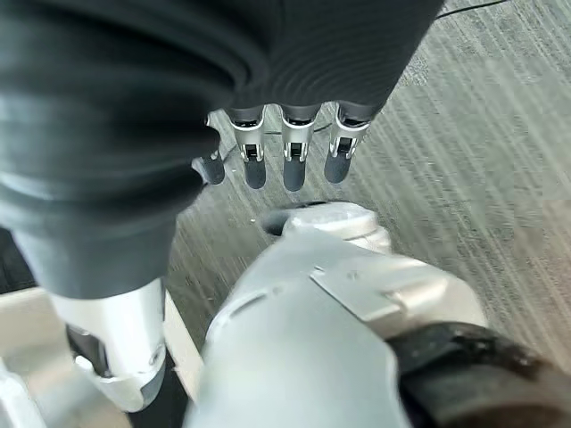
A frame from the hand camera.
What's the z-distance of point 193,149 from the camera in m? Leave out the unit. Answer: 0.062
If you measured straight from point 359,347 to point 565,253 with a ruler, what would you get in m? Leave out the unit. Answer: 0.663
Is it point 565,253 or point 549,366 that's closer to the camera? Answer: point 549,366
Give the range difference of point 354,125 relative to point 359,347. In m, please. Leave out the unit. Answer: 0.029
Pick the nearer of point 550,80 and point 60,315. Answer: point 60,315
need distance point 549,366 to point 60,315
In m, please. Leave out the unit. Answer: 0.140
